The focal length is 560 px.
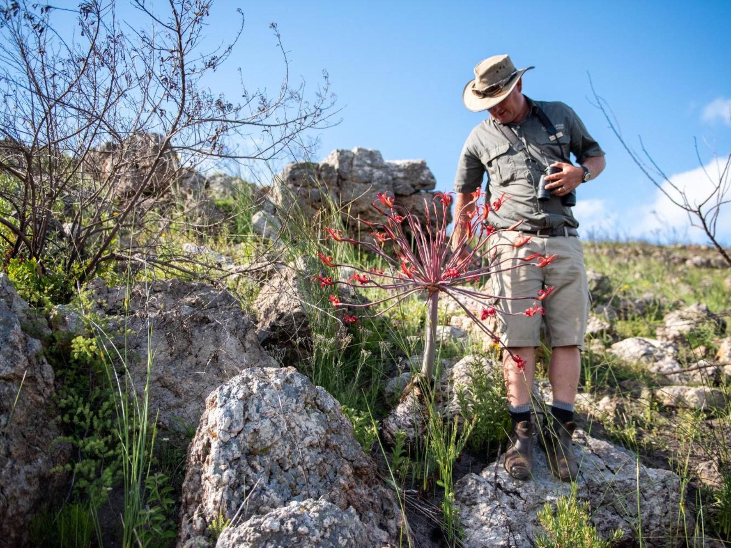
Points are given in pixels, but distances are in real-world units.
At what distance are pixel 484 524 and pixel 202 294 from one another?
238 centimetres

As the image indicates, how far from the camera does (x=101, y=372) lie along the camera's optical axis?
338 cm

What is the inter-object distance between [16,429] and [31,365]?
36 cm

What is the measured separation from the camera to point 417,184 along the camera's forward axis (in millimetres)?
7686

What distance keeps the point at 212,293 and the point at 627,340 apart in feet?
14.3

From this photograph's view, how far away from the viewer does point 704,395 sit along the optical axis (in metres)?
4.68

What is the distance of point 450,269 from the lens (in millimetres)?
3244

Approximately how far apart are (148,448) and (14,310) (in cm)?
110

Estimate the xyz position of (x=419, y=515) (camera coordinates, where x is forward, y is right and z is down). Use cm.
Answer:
(316, 31, 138)

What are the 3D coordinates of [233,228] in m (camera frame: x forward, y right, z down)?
(6.72, -1.59, -0.54)

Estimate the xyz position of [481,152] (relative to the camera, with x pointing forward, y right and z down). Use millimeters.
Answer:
(4123, 864, -911)

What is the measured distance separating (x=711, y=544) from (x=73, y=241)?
183 inches

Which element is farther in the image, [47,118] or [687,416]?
[687,416]

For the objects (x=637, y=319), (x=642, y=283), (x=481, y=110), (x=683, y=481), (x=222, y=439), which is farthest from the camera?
(x=642, y=283)

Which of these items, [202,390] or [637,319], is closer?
[202,390]

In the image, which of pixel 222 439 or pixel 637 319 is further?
pixel 637 319

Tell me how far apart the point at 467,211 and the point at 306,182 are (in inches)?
132

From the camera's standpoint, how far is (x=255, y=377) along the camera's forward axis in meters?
2.84

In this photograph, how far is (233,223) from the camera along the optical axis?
5.57 meters

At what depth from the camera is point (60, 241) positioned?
174 inches

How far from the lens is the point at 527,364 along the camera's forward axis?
3.65m

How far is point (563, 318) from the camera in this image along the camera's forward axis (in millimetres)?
3719

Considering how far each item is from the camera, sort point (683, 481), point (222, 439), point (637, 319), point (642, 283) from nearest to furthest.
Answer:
1. point (222, 439)
2. point (683, 481)
3. point (637, 319)
4. point (642, 283)
